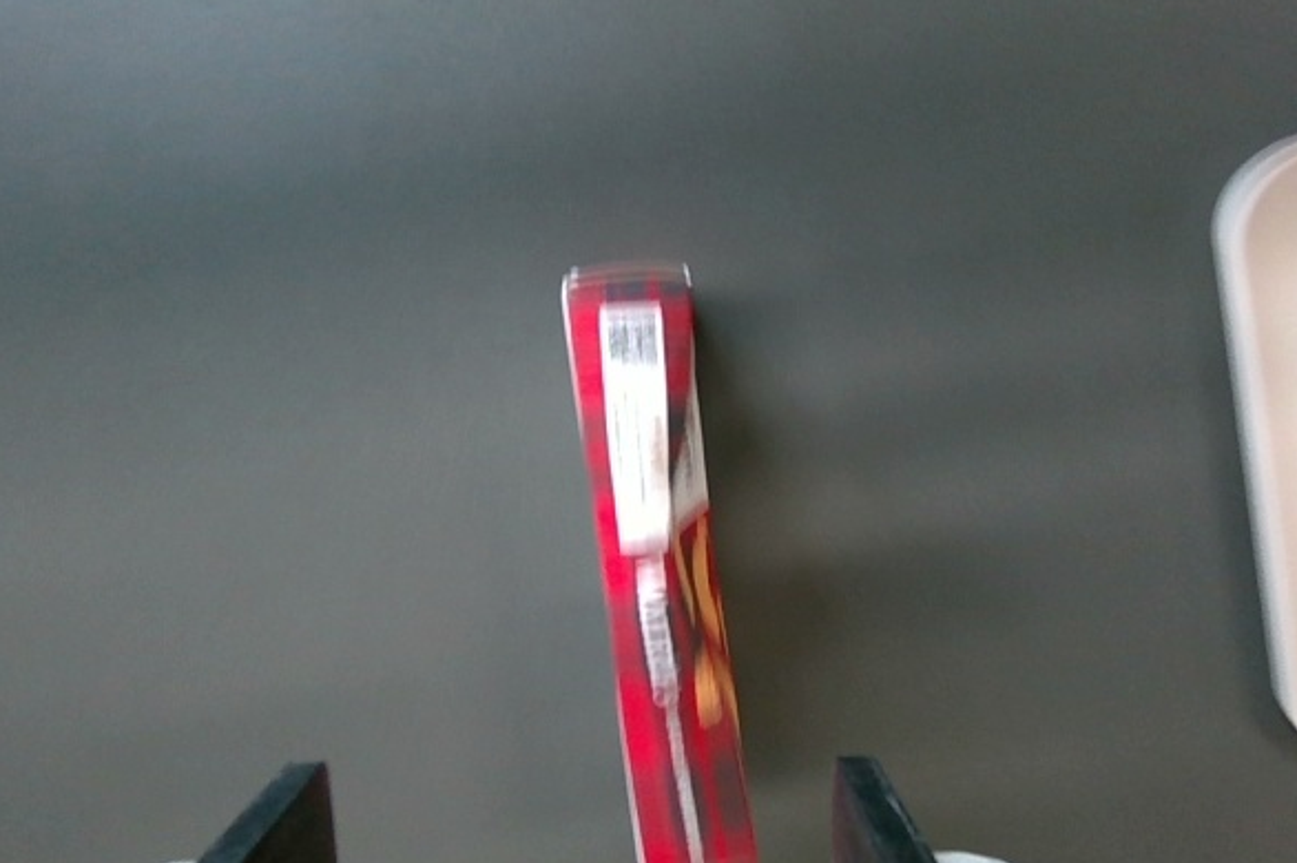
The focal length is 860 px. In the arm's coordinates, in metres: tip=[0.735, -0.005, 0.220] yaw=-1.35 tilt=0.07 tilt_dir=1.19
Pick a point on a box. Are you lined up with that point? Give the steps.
Box: at (665, 589)
Spot straight below the gripper: (621, 602)
Gap right in the image ≈ 0.015 m
Gap up in the image ≈ 0.005 m
Image right, in the arm's axes = (cos(yaw), sin(yaw)) = (cos(-1.35), sin(-1.35)) = (0.219, -0.976)
Image up, in the arm's axes = (-sin(yaw), cos(yaw)) = (0.976, 0.219)
Move = gap right · image right + gap up · image up = 0.015 · (0.219, -0.976) + 0.005 · (0.976, 0.219) = (0.008, -0.014) m
Target = tip + move = (0.735, -0.005) + (0.008, -0.014) = (0.743, -0.019) m
Distance to move = √(0.008² + (-0.014)²) = 0.016 m
Lined up (within 0.02 m)? 0.016 < 0.02, so yes
